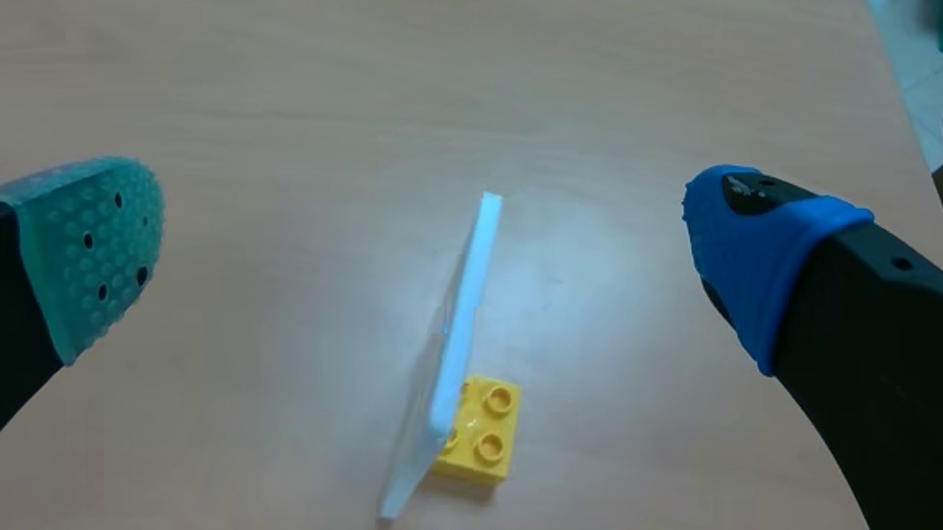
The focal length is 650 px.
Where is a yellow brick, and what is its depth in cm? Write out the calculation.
Pixel: (475, 455)
Endpoints: (467, 480), (491, 379)
Apparent span = √((491 - 467)² + (480 - 379)²) = 104 px
Actual span ≈ 3.7 cm
Depth = focal length · actual span / apparent span = 650 · 3.7 / 104 = 23.1 cm
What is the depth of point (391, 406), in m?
0.253
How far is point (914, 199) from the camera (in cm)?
36.7
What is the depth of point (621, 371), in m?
0.279
